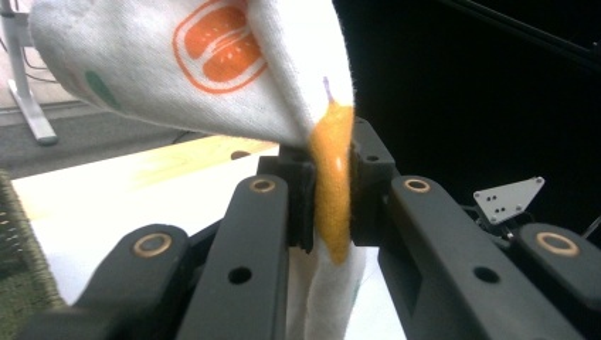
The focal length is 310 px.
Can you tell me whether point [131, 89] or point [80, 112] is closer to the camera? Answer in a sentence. Comparing how far point [131, 89] and point [80, 112] are from the camera, the nearer is point [131, 89].
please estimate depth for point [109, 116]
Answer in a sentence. Point [109, 116] appears at a camera distance of 1642 mm.
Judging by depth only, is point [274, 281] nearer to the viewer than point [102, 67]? Yes
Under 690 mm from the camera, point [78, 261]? Yes
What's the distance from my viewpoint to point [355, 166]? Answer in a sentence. From the look of it, point [355, 166] is 91 mm from the camera.
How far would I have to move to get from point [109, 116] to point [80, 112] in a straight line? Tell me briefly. Straight-line distance, point [109, 116] to point [80, 112]: 134 mm.
